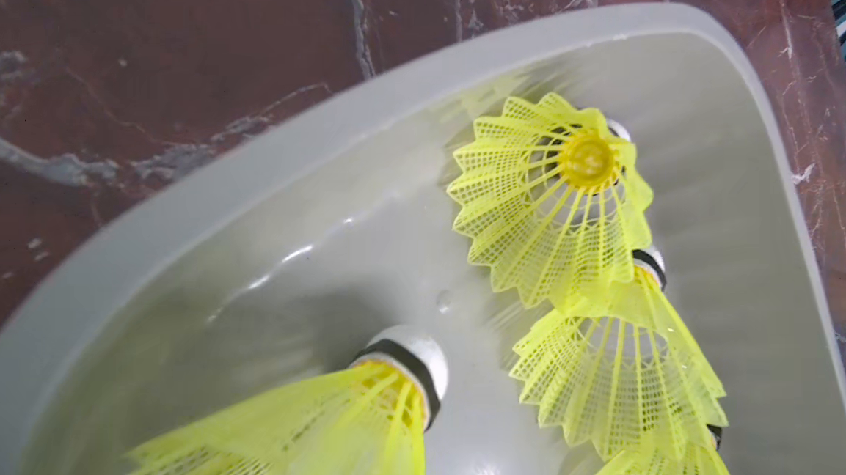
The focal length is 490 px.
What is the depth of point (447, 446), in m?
0.163
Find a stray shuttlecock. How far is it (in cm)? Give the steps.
Pixel: (616, 375)
Edges: (538, 414), (692, 337)
Size in the image = √((692 - 538)² + (414 - 337)²) = 172 px
Real size ≈ 5.9 cm
Distance = focal length × real size / size in the image = 490 × 5.9 / 172 = 16.8 cm
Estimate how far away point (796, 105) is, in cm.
36.0
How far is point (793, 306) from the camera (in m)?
0.200
